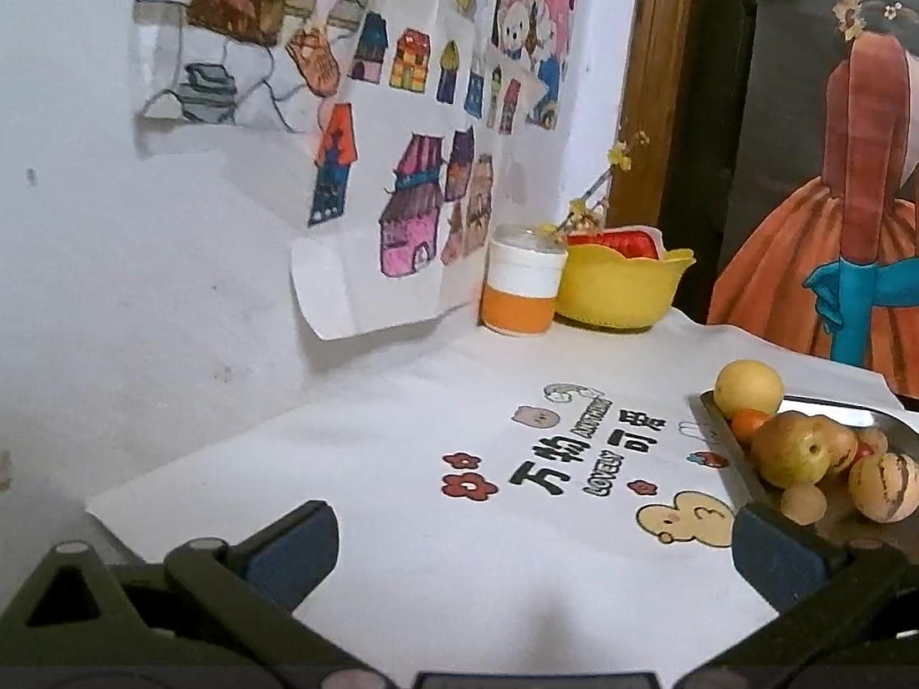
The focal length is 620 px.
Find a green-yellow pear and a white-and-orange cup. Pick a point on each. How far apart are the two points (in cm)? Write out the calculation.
Green-yellow pear: pixel (790, 448), depth ≈ 36.6 cm
White-and-orange cup: pixel (524, 289), depth ≈ 64.8 cm
Difference across the image ≈ 21.6 cm
Depth difference = 64.8 − 36.6 = 28.2 cm
Total distance = √(difference across the image² + depth difference²) = √(21.6² + 28.2²) = 35.5 cm
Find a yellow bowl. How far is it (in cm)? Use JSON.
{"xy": [626, 289], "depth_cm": 70.5}
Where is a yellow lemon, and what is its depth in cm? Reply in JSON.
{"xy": [748, 387], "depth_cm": 47.9}
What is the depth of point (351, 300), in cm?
41.9
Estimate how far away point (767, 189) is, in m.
1.012
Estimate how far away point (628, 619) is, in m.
0.244
